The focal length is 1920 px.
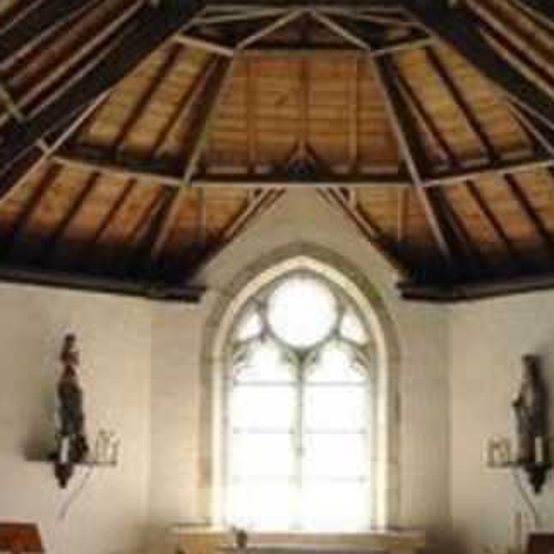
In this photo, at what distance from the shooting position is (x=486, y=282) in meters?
19.8

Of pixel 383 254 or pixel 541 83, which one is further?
pixel 383 254

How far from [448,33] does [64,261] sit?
6.33 m

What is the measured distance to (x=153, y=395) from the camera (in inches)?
780

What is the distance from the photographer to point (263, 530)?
64.0 ft

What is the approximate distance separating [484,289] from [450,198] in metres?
1.05

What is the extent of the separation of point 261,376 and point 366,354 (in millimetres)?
1119

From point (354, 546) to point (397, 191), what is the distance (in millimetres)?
3634

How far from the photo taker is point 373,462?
65.4ft

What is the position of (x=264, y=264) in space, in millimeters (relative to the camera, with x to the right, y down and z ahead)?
(-124, -124, 19979)

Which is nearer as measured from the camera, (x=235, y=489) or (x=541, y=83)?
(x=541, y=83)

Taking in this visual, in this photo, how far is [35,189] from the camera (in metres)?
18.5

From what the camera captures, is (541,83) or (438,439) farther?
(438,439)

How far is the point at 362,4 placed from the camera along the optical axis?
1462 centimetres

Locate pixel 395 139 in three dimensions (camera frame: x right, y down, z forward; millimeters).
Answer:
(1171, -1357, 19064)

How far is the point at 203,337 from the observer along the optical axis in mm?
19886

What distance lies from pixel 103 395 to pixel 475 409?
381 cm

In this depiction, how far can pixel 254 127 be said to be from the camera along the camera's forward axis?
19.1 metres

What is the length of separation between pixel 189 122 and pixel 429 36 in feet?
8.77

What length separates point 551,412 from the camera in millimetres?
18926

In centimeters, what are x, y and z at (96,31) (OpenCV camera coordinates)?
(-142, -193, 1519)
